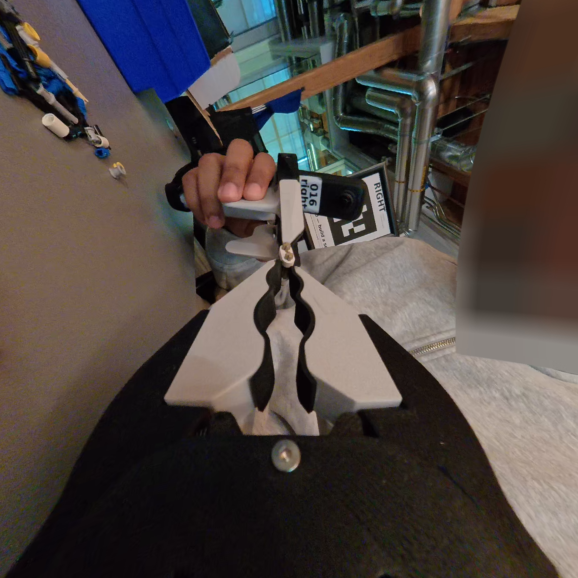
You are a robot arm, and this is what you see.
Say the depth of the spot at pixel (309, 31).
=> 166.3 in
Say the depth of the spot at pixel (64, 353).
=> 3.5 in
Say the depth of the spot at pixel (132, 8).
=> 10.0 in
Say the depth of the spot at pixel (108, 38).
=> 10.4 in
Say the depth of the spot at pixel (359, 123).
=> 134.0 in
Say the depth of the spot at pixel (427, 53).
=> 83.3 in
